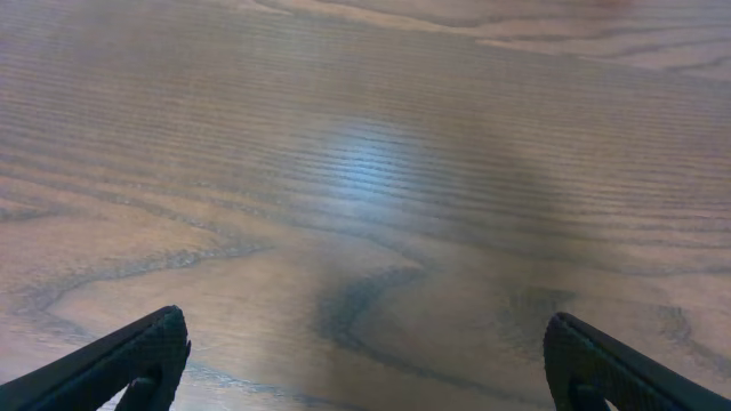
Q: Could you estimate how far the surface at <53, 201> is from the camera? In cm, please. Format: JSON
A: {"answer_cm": 19.2}
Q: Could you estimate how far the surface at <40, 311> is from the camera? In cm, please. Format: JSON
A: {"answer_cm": 16.7}
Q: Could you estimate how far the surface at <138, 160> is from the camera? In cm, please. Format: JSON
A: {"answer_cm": 20.7}
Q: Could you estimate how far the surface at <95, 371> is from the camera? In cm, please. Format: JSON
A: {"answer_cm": 6.5}
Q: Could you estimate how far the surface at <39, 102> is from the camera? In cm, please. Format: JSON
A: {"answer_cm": 22.0}
